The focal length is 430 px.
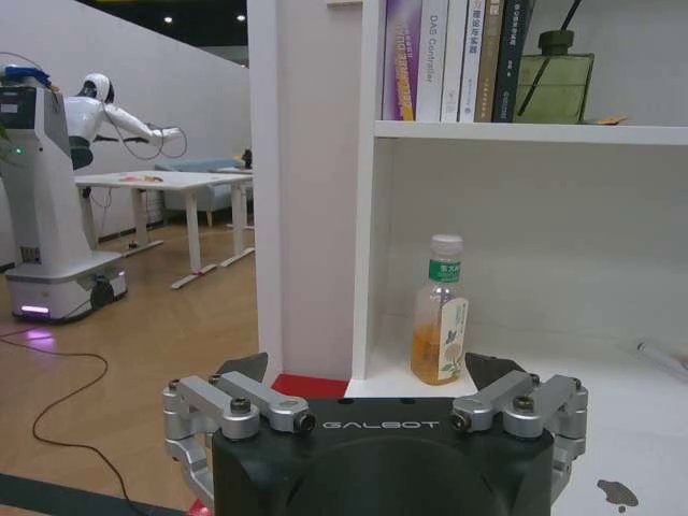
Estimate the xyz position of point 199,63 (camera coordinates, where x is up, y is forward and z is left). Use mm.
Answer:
(2582, 5404, 1883)

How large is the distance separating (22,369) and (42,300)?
539 mm

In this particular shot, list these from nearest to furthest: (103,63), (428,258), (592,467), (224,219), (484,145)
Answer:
(592,467)
(484,145)
(428,258)
(103,63)
(224,219)

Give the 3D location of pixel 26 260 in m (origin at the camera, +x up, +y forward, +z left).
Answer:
(0.021, 2.368, 1.805)

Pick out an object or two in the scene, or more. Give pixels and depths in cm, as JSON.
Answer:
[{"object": "drink bottle", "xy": [440, 311], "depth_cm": 54.9}]

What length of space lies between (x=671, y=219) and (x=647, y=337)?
8.08 inches

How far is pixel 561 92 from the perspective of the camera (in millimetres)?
543

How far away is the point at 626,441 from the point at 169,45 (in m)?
5.689

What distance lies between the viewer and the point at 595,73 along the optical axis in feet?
2.081

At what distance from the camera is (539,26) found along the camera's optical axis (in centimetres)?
63.3

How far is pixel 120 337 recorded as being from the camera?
7.625ft

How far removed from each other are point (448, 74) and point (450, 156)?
0.212 m

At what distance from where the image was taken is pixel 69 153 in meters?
2.375

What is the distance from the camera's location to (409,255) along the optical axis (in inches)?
30.46

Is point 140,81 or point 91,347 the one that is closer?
point 91,347

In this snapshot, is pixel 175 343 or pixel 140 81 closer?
pixel 175 343

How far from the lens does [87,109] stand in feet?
8.433

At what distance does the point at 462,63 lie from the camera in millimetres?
504
